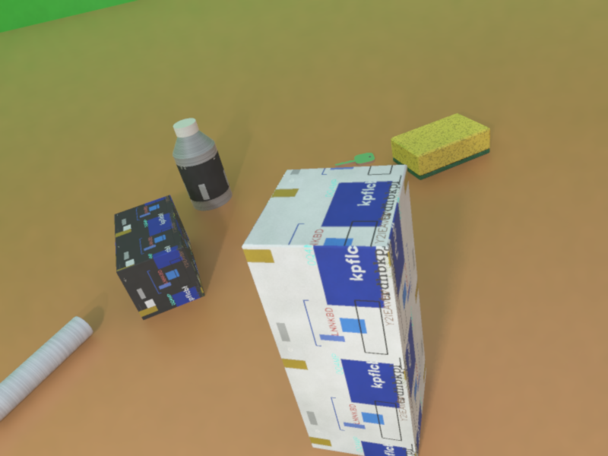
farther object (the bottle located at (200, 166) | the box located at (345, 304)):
The bottle
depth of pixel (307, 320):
10.4 inches
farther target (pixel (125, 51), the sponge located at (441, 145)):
Pixel (125, 51)
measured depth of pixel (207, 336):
18.3 inches
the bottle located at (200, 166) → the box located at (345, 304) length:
16.8 inches
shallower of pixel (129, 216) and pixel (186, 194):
Pixel (129, 216)
